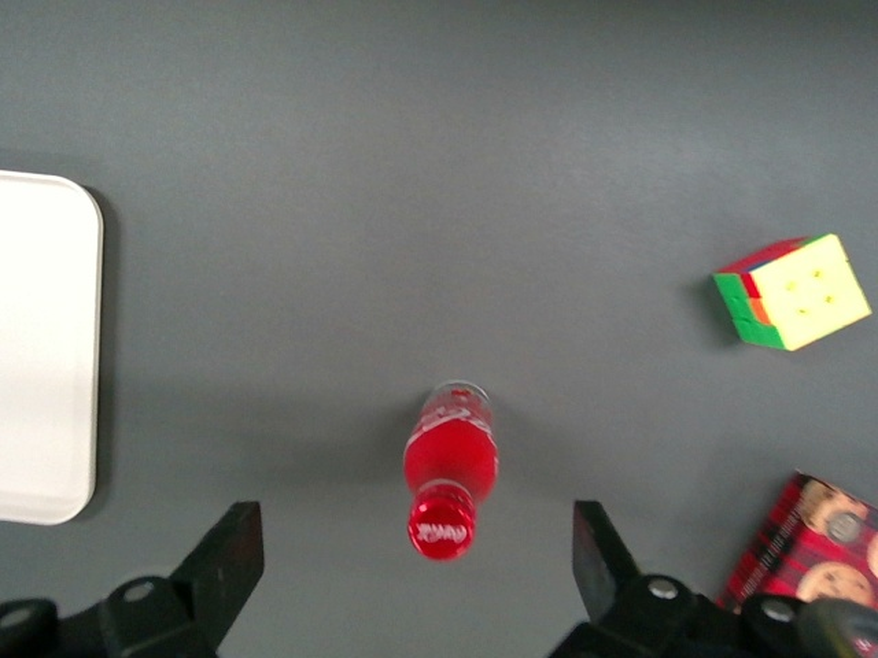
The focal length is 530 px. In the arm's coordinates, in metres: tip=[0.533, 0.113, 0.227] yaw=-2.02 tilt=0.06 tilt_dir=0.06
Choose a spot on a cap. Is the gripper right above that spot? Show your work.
Cap: pixel (443, 507)
Going straight down, the gripper lands at: (444, 375)
Offset right in the image ≈ 0.006 m
Offset up in the image ≈ -0.027 m
Image right, in the arm's axes = (cos(yaw), sin(yaw)) = (cos(-2.02), sin(-2.02)) = (-0.434, -0.901)
Image up, in the arm's axes = (-sin(yaw), cos(yaw)) = (0.901, -0.434)
Move = offset right · image right + offset up · image up = 0.006 · (-0.434, -0.901) + (-0.027) · (0.901, -0.434) = (-0.027, 0.006) m
New position = tip + move = (0.533, 0.113) + (-0.027, 0.006) = (0.506, 0.119) m
Length of the move = √((-0.027)² + 0.006²) = 0.028 m
Lined up (within 0.02 m)? 0.028 ≥ 0.02, so no
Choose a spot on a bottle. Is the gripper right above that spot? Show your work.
Bottle: pixel (449, 459)
Going straight down, the gripper lands at: (444, 375)
Offset right in the image ≈ 0.008 m
Offset up in the image ≈ -0.021 m
Image right, in the arm's axes = (cos(yaw), sin(yaw)) = (cos(-2.02), sin(-2.02)) = (-0.434, -0.901)
Image up, in the arm's axes = (-sin(yaw), cos(yaw)) = (0.901, -0.434)
Move = offset right · image right + offset up · image up = 0.008 · (-0.434, -0.901) + (-0.021) · (0.901, -0.434) = (-0.022, 0.002) m
New position = tip + move = (0.533, 0.113) + (-0.022, 0.002) = (0.511, 0.115) m
Length of the move = √((-0.022)² + 0.002²) = 0.022 m
Lined up (within 0.02 m)? 0.022 ≥ 0.02, so no
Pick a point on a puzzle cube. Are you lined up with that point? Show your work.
Puzzle cube: pixel (793, 291)
Going straight down, the gripper lands at: (444, 375)
Offset right in the image ≈ 0.224 m
Offset up in the image ≈ 0.059 m
Image right, in the arm's axes = (cos(yaw), sin(yaw)) = (cos(-2.02), sin(-2.02)) = (-0.434, -0.901)
Image up, in the arm's axes = (-sin(yaw), cos(yaw)) = (0.901, -0.434)
Move = offset right · image right + offset up · image up = 0.224 · (-0.434, -0.901) + 0.059 · (0.901, -0.434) = (-0.044, -0.227) m
New position = tip + move = (0.533, 0.113) + (-0.044, -0.227) = (0.489, -0.114) m
Length of the move = √((-0.044)² + (-0.227)²) = 0.231 m
Lined up (within 0.02 m)? 0.231 ≥ 0.02, so no
